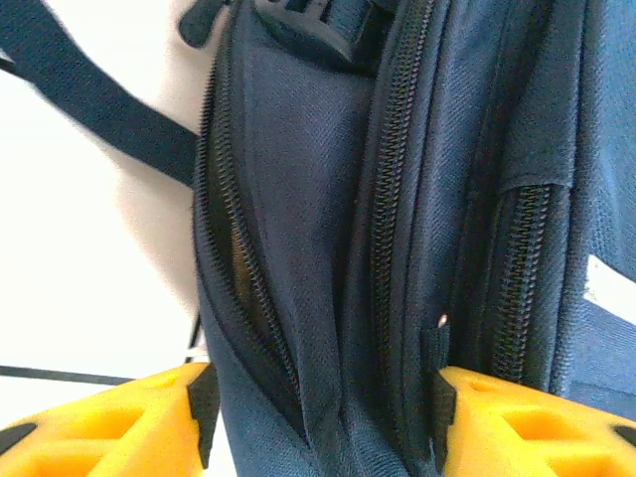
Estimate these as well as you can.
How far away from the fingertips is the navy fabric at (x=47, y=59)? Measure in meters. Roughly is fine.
0.15 m

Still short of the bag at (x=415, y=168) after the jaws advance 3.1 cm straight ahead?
no

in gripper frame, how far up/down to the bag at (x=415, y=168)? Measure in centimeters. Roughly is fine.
up: 5 cm

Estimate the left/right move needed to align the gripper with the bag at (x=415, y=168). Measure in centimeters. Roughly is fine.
right: 2 cm

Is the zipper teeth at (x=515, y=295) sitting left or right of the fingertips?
right

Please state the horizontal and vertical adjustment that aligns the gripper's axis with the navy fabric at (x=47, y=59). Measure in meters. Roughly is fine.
left: 0.10 m and up: 0.07 m

